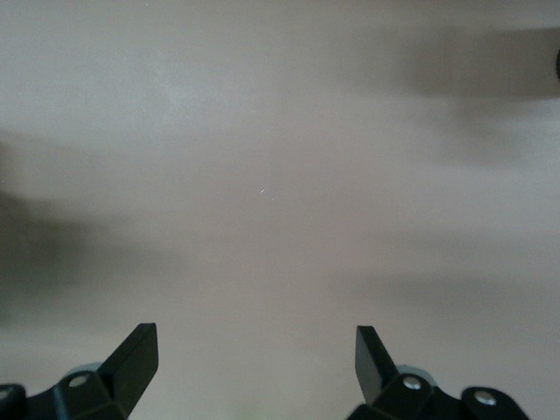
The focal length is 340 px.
Say the depth of the surface at 245,399. In mm, please. Tell me briefly. The surface at 245,399 has a depth from the camera of 637 mm.
How far does the surface at 84,122 sit from the surface at 245,399? In mm, please. Tell me briefly. Measured point to point, the surface at 245,399 and the surface at 84,122 are 572 mm apart.
Measure the surface at 206,348 to the surface at 85,236, straight line. In mm, please. Tell me briefly. Straight-line distance, the surface at 206,348 to the surface at 85,236: 298 mm.
What's the depth of the surface at 226,293 in this frame? In mm, please. Tell me briefly. The distance from the camera to the surface at 226,293 is 598 mm.
Say the depth of the surface at 157,192. In mm, please. Tell me briefly. Relative to the camera, the surface at 157,192 sits at a depth of 573 mm.
How much distance separates the camera from the surface at 84,122? In mm, please. Tell me briefly. From the lens, the surface at 84,122 is about 560 mm away.
Estimate the camera's range to the surface at 206,348. In mm, please. Tell me briefly. From the viewpoint of this photo, the surface at 206,348 is 623 mm away.
